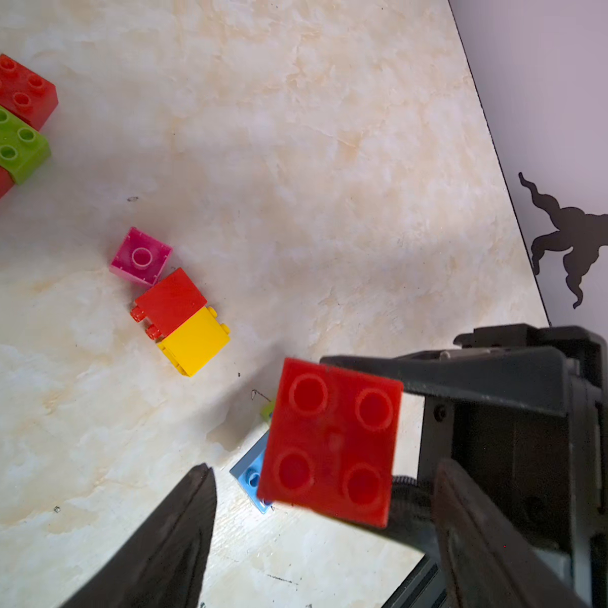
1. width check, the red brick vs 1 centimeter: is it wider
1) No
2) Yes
2)
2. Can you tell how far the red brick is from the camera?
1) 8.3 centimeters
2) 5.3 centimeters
1)
